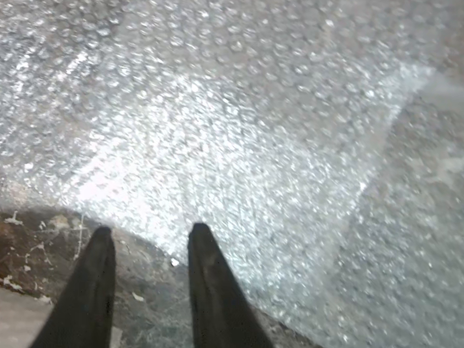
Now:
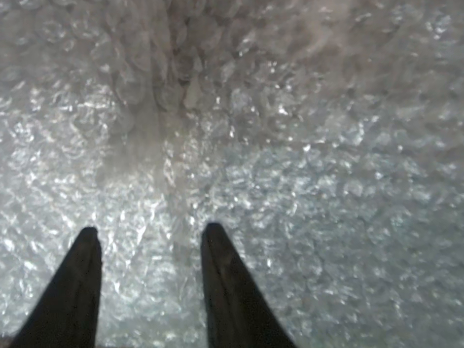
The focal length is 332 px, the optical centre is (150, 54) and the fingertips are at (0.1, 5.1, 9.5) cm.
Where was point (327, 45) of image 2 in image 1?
[443, 181]
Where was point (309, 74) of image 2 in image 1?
[429, 190]
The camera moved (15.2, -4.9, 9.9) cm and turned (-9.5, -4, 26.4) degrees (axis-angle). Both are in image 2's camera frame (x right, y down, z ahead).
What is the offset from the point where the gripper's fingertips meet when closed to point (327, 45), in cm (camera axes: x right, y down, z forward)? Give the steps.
In image 1: (443, 181)
Lens distortion: small
Corrected for the turn = (443, 181) rotated by (9.5, 4, -26.4) degrees = (497, -24)
Disparity in x = 497 - 327 = 170 px
Pixels from centre = 497 - 150 = 347 px
Depth = (focal length × move right - pixels from centre × move ahead) / disparity = (332 × 15.2 - 347 × 9.9) / 170 = (5046.4 - 3435.3) / 170 = 1611.1 / 170 = 9.5 cm
Right of the camera = (x - centre x) × depth / focal length = (327 - 150) × 9.5 / 332 = 5.1 cm
Down from the camera = (y - centre y) × depth / focal length = (45 - 54) × 9.5 / 332 = -0.3 cm
Offset = (right, down, depth) - fingertips = (5.1, -0.3, 9.5) - (0.1, 5.1, 9.5) = (5.0, -5.4, 0.0) cm
Between the fingers? no
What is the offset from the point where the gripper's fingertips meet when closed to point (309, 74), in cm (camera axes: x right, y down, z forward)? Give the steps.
In image 1: (429, 190)
Lens distortion: small
Corrected for the turn = (429, 190) rotated by (9.5, 4, -26.4) degrees = (485, -9)
Disparity in x = 485 - 309 = 176 px
Pixels from centre = 485 - 150 = 335 px
Depth = (focal length × move right - pixels from centre × move ahead) / disparity = (332 × 15.2 - 335 × 9.9) / 176 = (5046.4 - 3316.5) / 176 = 1729.9 / 176 = 9.8 cm
Right of the camera = (x - centre x) × depth / focal length = (309 - 150) × 9.8 / 332 = 4.7 cm
Down from the camera = (y - centre y) × depth / focal length = (74 - 54) × 9.8 / 332 = 0.6 cm
Offset = (right, down, depth) - fingertips = (4.7, 0.6, 9.8) - (0.1, 5.1, 9.5) = (4.6, -4.5, 0.3) cm
Between the fingers? no
